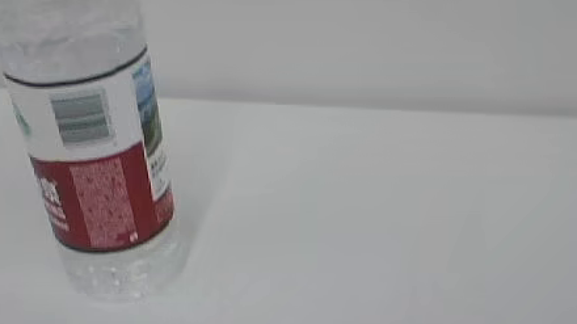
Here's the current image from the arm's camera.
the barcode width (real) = 2.1 centimeters.
